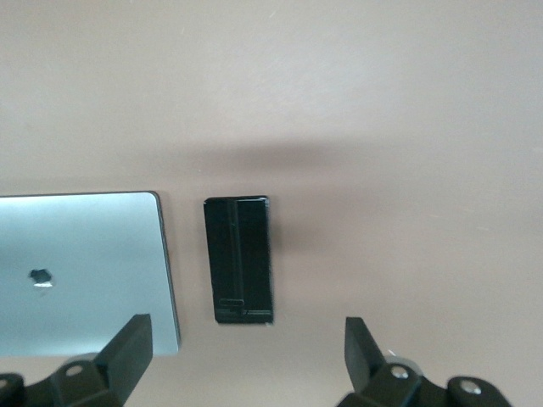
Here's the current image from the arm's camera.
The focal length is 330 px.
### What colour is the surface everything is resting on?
It is a pale beige or off-white.

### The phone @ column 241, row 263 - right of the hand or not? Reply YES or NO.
NO

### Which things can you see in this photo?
There is a laptop or tablet with an apple logo, a dark phone-like rectangular object, and two black gripper fingers over a pale surface.

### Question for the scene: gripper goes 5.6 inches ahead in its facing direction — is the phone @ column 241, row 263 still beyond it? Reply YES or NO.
YES

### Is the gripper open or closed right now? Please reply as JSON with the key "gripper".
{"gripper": "open"}

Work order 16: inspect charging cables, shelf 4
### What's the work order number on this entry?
Work order 16

